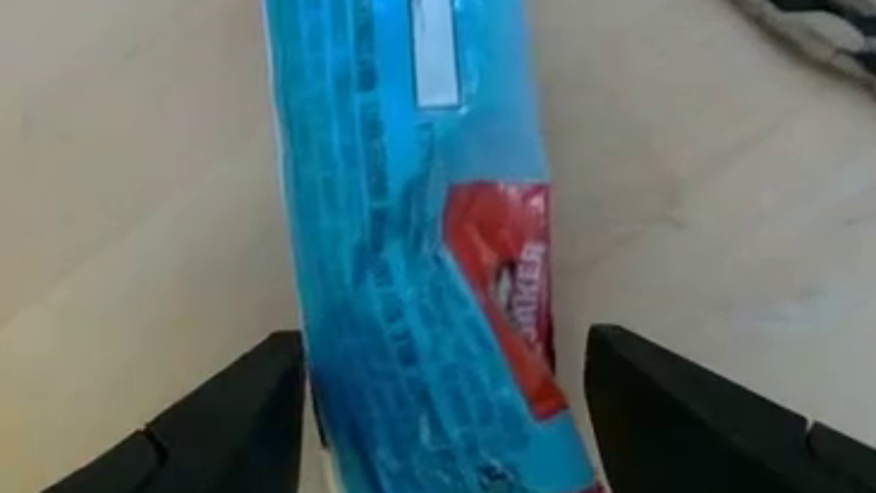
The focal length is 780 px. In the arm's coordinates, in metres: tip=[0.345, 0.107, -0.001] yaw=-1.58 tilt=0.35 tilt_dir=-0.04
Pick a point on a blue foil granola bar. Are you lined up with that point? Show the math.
Blue foil granola bar: at (400, 137)
Spot straight below the gripper: (442, 350)
Offset right in the image ≈ -0.007 m
Offset up in the image ≈ 0.029 m
Image right, in the arm's axes = (cos(yaw), sin(yaw)) = (cos(-1.58), sin(-1.58)) = (-0.009, -1.000)
Image up, in the arm's axes = (-sin(yaw), cos(yaw)) = (1.000, -0.009)
Move = offset right × image right + offset up × image up = -0.007 × (-0.009, -1.000) + 0.029 × (1.000, -0.009) = (0.029, 0.007) m
Target = tip + move = (0.345, 0.107) + (0.029, 0.007) = (0.374, 0.114) m
Length of the move = √(0.029² + 0.007²) = 0.030 m
Lined up (within 0.02 m)? 0.030 ≥ 0.02, so no
